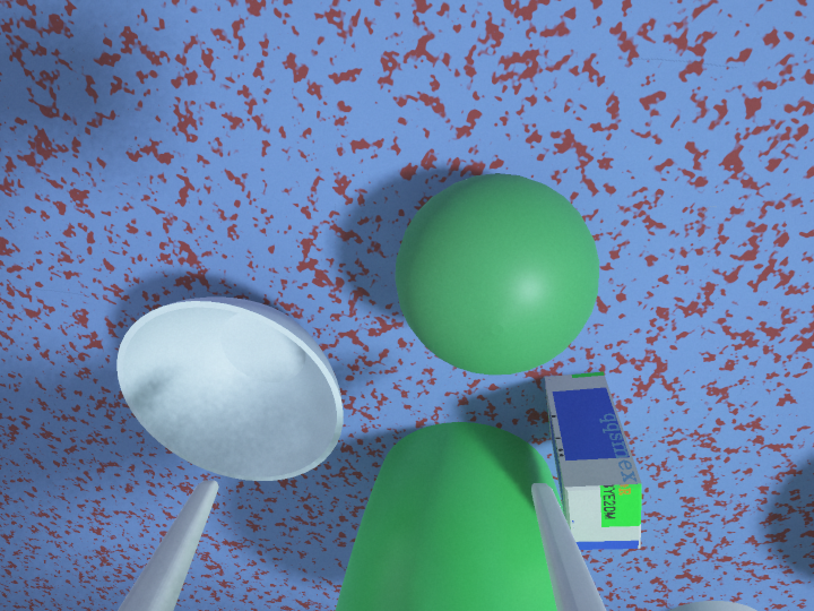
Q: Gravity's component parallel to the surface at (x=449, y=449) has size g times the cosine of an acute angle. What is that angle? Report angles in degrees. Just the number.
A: 6
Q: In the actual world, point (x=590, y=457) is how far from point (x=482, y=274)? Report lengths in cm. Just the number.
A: 8
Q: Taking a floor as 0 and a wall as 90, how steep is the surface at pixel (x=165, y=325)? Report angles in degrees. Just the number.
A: 60
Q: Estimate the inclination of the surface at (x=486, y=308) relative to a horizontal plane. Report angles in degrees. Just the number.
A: 10
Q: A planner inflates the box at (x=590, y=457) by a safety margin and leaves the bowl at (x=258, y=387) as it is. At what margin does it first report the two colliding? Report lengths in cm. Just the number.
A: 7
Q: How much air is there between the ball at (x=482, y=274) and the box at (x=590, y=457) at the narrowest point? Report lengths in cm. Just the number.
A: 3
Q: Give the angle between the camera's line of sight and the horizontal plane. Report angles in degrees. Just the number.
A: 59
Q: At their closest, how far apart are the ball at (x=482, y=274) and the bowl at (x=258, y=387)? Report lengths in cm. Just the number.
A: 3
